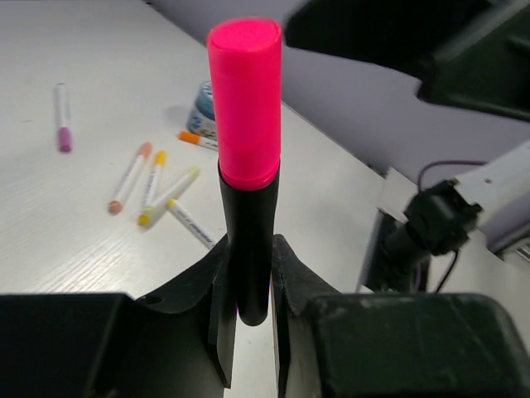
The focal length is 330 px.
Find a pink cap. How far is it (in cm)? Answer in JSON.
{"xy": [243, 46], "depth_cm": 6.4}
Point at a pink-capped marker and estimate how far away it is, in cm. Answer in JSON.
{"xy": [63, 105], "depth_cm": 41.5}
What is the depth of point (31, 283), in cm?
27.3
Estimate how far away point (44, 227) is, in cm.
30.8
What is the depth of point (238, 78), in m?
0.067
